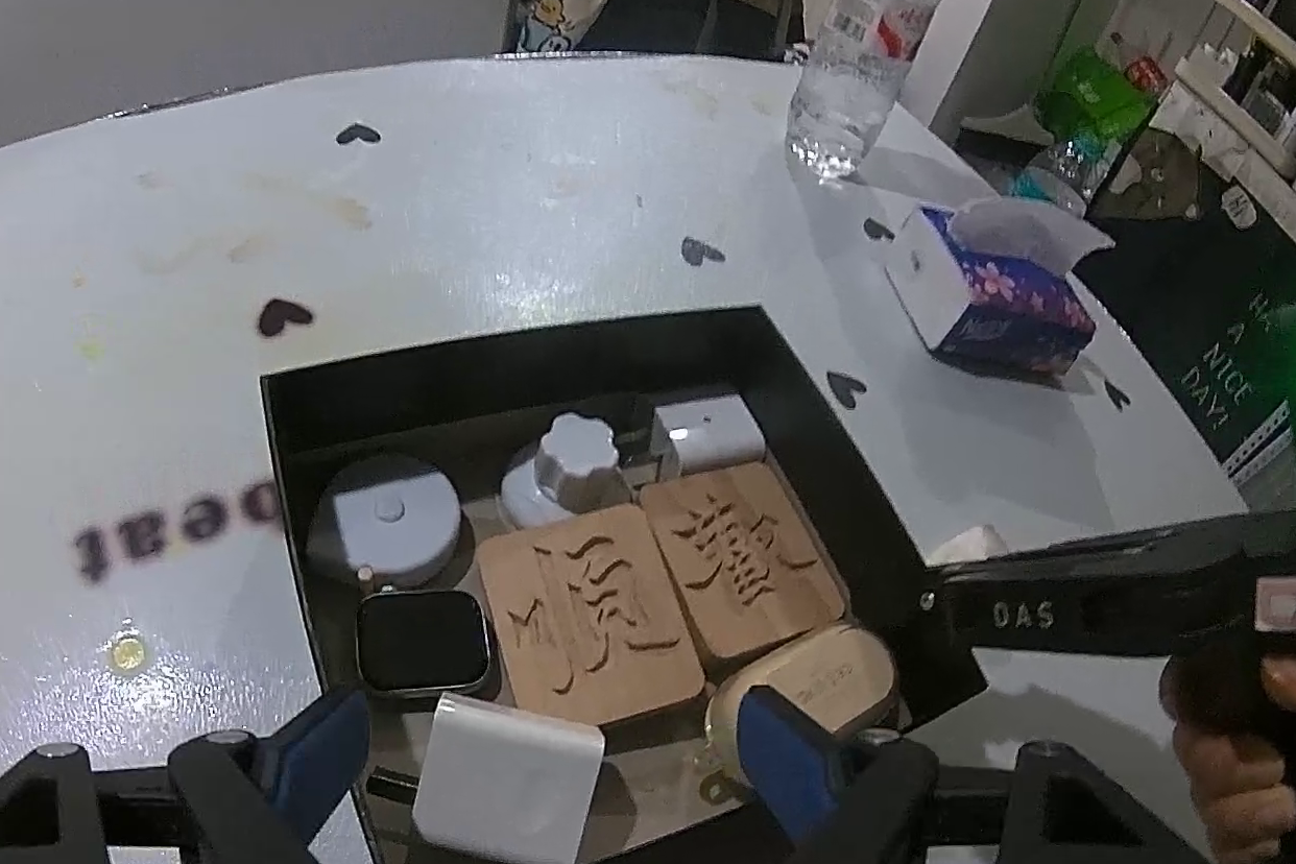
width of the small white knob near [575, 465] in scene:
3.2 centimetres.
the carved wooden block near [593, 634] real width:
6.4 centimetres.
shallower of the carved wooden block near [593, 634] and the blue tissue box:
The carved wooden block.
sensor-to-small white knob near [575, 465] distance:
27.9 centimetres.
